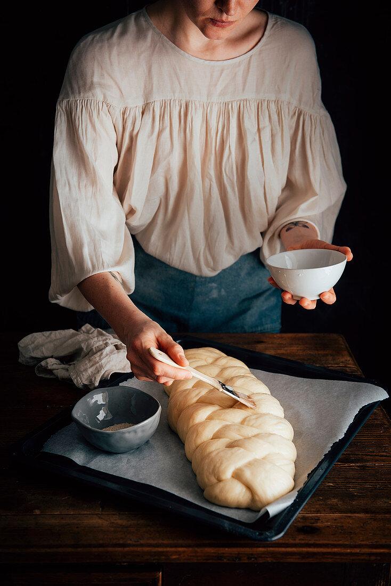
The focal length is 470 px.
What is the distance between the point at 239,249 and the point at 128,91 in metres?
0.57

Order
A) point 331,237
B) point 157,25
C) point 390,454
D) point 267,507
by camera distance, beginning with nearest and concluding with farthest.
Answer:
point 267,507 < point 390,454 < point 157,25 < point 331,237

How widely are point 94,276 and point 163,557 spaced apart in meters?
0.69

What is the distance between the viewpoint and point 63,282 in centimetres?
129

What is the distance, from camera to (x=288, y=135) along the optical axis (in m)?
1.47

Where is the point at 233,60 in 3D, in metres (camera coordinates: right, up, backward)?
(0.11, 0.68, -1.38)

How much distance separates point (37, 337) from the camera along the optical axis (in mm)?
1354

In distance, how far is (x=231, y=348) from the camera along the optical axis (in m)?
1.37

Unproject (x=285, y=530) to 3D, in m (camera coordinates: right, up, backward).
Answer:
(0.14, -0.37, -0.73)

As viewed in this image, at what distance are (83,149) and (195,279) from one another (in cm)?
56

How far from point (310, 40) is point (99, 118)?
0.71 metres

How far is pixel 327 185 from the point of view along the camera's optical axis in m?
1.52

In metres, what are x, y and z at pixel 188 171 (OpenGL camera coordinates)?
(-0.02, 0.36, -1.40)

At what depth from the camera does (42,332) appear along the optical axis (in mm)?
1378

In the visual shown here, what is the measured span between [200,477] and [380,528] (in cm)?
31

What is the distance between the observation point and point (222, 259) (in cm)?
150

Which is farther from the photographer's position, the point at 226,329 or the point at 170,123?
the point at 226,329

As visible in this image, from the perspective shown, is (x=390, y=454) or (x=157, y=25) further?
(x=157, y=25)

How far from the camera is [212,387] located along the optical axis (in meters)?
1.08

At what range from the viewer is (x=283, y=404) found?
3.67 feet

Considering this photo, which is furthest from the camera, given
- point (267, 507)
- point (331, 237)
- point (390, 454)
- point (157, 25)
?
point (331, 237)

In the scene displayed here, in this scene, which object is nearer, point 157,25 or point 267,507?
point 267,507

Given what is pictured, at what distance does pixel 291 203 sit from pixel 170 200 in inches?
15.5
